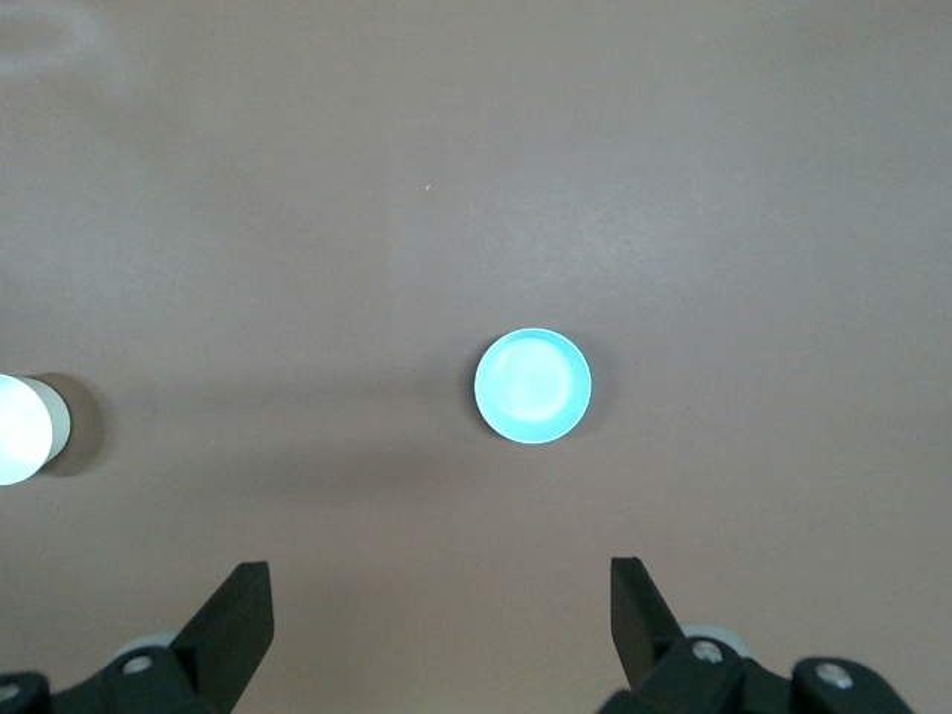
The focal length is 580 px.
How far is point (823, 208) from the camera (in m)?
0.610
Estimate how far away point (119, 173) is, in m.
0.620
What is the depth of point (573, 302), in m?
0.627
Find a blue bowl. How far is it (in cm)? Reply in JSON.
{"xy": [533, 388], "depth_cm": 63.0}
